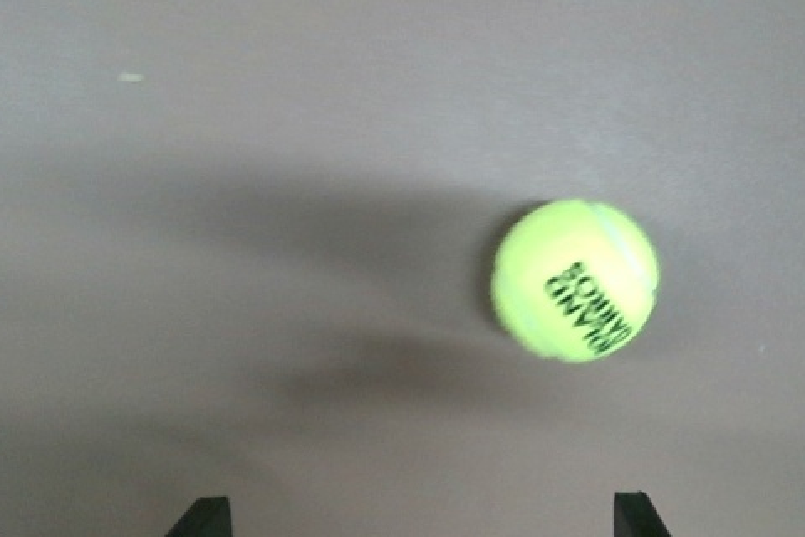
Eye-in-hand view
- Before I do anything, I need to know how wide the yellow-green tennis ball is. No need to be exact.
- 3 in
- Compute the depth of the yellow-green tennis ball in camera coordinates.
A: 10 in
B: 21 in
- A
